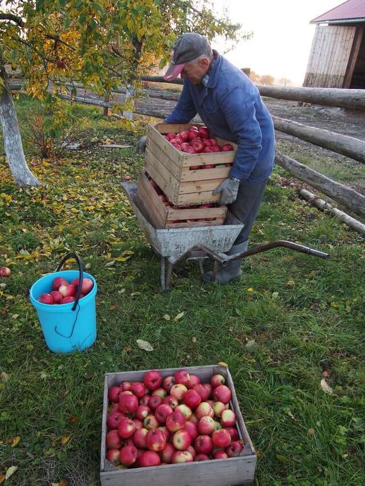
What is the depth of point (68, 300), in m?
2.82
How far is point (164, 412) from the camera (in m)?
2.24
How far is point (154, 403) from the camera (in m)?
2.34
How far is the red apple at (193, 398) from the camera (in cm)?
233.4
